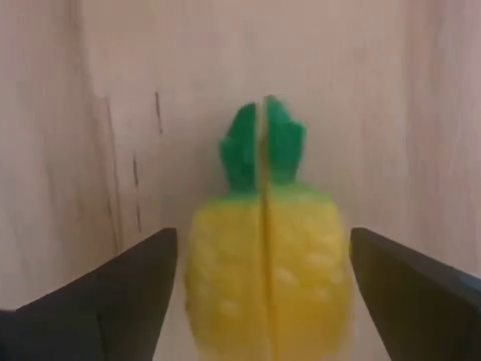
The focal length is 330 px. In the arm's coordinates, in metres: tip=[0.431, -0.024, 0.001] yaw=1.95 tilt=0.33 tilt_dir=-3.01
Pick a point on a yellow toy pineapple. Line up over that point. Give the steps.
Yellow toy pineapple: pixel (268, 279)
Where the gripper would land: (269, 237)
Gap right in the picture ≈ -0.005 m
Gap up in the picture ≈ -0.005 m
Picture right, in the arm's axes = (cos(yaw), sin(yaw)) = (cos(1.95), sin(1.95)) = (-0.370, 0.929)
Picture up, in the arm's axes = (-sin(yaw), cos(yaw)) = (-0.929, -0.370)
Move = gap right · picture right + gap up · picture up = -0.005 · (-0.370, 0.929) + (-0.005) · (-0.929, -0.370) = (0.006, -0.003) m
Target = tip + move = (0.431, -0.024) + (0.006, -0.003) = (0.437, -0.027) m
Distance to move = √(0.006² + (-0.003)²) = 0.007 m
Lined up before the move (within 0.02 m)? 0.007 < 0.02, so yes
